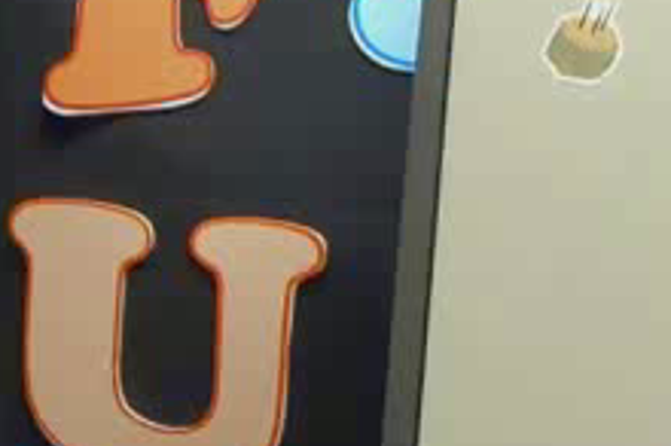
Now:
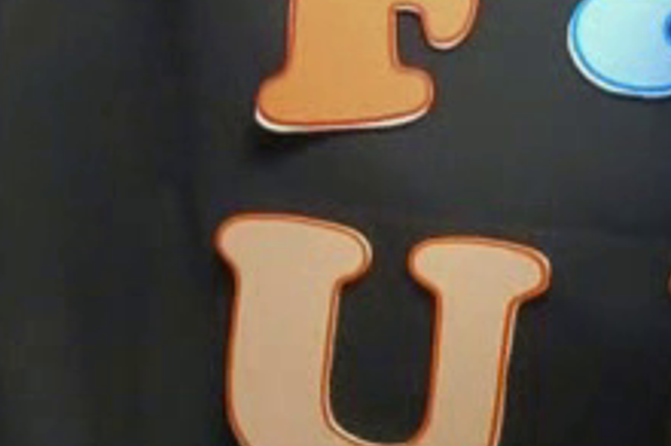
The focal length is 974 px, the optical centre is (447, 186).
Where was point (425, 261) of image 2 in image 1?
[206, 242]
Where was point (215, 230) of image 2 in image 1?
[7, 215]
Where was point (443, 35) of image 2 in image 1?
[226, 15]
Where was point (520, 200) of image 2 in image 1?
[298, 179]
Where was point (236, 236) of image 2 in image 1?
[27, 221]
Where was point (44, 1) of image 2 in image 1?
out of view
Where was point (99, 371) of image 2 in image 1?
out of view
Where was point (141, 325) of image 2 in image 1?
out of view
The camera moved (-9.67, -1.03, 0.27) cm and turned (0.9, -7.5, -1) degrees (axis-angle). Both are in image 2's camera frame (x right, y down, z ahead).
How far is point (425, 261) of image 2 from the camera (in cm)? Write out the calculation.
Same point in image 1: (206, 242)
Lens distortion: too large to triangulate
Depth ~ 103.1 cm
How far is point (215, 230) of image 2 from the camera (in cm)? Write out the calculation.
Same point in image 1: (7, 215)
Lens distortion: too large to triangulate
Depth ~ 109.0 cm
